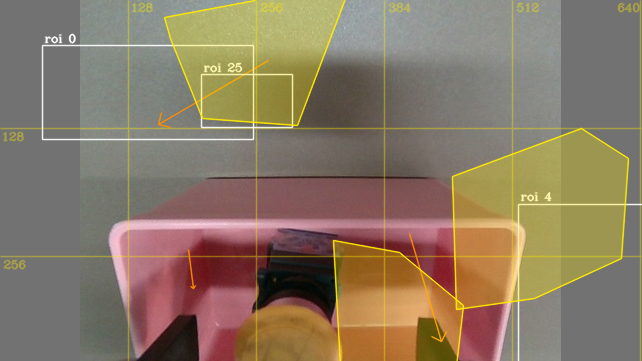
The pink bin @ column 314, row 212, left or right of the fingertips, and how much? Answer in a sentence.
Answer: The side-to-side move that centers the gripper on the pink bin @ column 314, row 212 is 0.3 cm to the right.
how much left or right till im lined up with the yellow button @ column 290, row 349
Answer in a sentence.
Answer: The left/right gap between the gripper fingers and the yellow button @ column 290, row 349 measures 0.5 cm to the left.
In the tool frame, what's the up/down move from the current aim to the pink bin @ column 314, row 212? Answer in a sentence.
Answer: The up/down offset of the pink bin @ column 314, row 212 from the tool axis, in the gripper frame, is 5.4 cm up.
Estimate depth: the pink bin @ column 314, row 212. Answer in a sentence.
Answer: The camera sees the pink bin @ column 314, row 212 at a depth of 13.9 cm.
